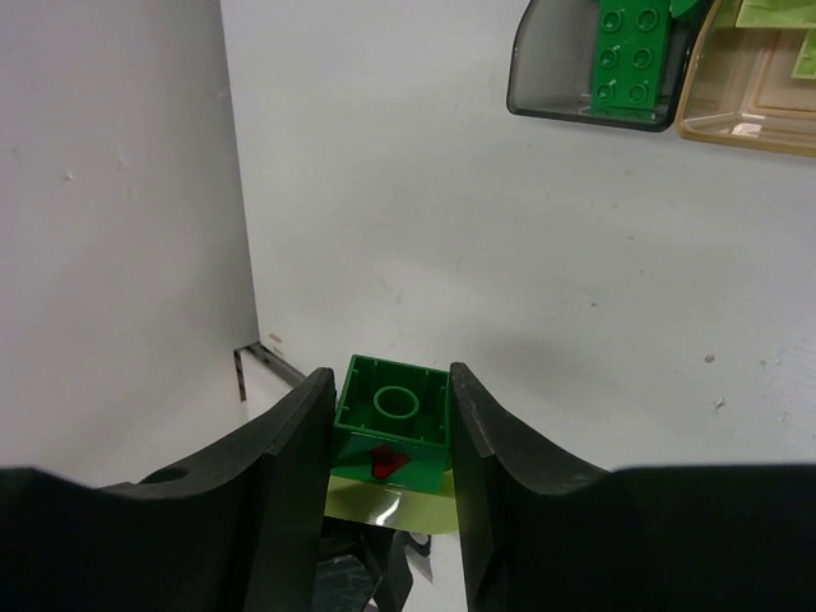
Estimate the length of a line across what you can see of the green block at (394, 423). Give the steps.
Physical size ~ 3.4 cm
Endpoints: (384, 482), (405, 365)
Size in the image = sqrt((405 - 384)**2 + (482 - 365)**2) = 119 px
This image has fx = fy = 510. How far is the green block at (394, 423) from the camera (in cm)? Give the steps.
Distance from the camera = focal length * physical size / size in the image = 510 * 3.4 / 119 = 14.6 cm
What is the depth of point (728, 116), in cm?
23.0
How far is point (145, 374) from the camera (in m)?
0.681
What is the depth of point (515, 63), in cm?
23.4
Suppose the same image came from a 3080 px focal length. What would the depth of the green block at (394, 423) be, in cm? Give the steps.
Distance from the camera = focal length * physical size / size in the image = 3080 * 3.4 / 119 = 88.0 cm
